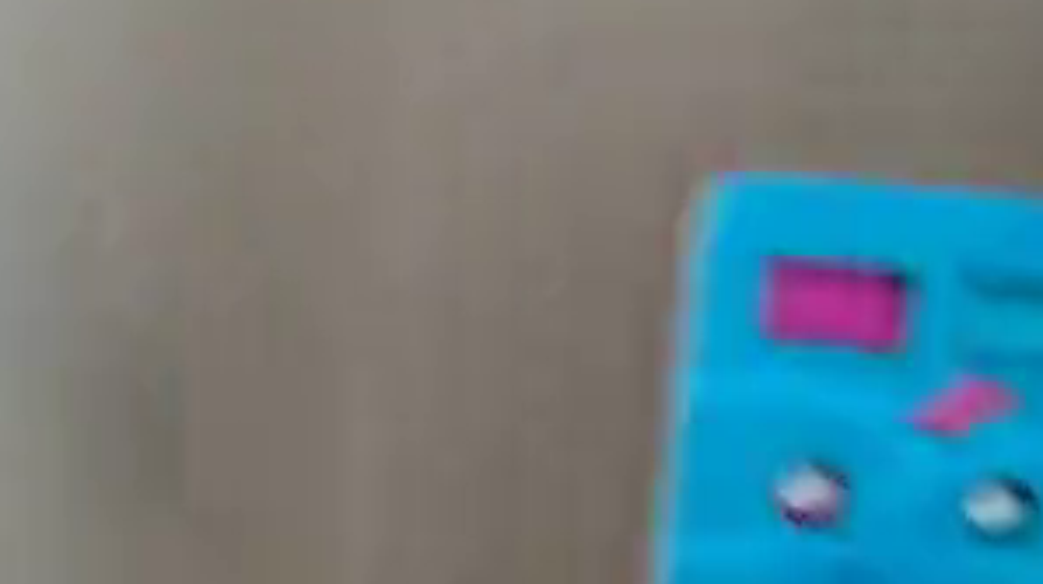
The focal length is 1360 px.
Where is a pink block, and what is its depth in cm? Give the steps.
Position in the image: (813, 298)
Endpoints: (768, 298), (908, 312)
Apparent size = √((908 - 768)² + (312 - 298)²) = 141 px
Real size ≈ 2.3 cm
Distance from the camera = focal length × real size / apparent size = 1360 × 2.3 / 141 = 22.2 cm
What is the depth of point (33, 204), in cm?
23.5
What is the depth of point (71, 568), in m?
0.248
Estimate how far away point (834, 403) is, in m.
0.230
